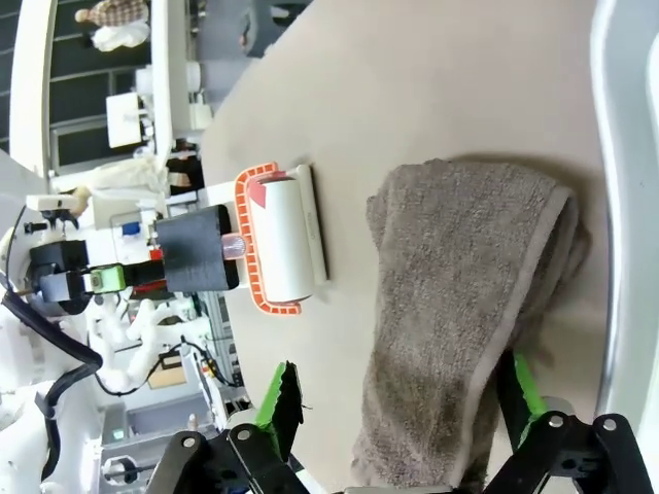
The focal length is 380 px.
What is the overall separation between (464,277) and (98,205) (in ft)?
19.417

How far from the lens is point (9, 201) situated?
3.072 metres

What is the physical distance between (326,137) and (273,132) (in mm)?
113

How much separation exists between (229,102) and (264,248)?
0.309 m

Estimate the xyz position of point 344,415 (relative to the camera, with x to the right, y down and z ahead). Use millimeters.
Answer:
(21, 161, 362)

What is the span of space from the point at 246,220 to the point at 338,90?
13.1 centimetres

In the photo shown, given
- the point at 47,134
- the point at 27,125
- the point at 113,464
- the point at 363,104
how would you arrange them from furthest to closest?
the point at 47,134 → the point at 27,125 → the point at 113,464 → the point at 363,104

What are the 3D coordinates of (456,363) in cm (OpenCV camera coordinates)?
(4.9, 3.9, 12.9)

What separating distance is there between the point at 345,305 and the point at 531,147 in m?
0.208

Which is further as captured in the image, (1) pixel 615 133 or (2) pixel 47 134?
(2) pixel 47 134

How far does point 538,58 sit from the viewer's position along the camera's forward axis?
0.406 feet

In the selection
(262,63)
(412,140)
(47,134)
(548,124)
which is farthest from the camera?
(47,134)

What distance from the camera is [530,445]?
77 mm

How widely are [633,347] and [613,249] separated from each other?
0.121 feet

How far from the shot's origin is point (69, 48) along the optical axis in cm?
423.6

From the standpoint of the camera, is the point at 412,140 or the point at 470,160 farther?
the point at 412,140

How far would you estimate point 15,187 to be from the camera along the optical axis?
3.310 meters

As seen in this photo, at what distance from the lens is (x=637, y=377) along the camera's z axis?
0.099m

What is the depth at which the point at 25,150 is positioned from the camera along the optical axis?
4.009 metres

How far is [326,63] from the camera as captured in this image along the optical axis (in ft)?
0.867

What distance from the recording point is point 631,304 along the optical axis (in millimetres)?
95

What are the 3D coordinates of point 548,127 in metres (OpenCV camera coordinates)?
(0.093, -0.054, 0.130)
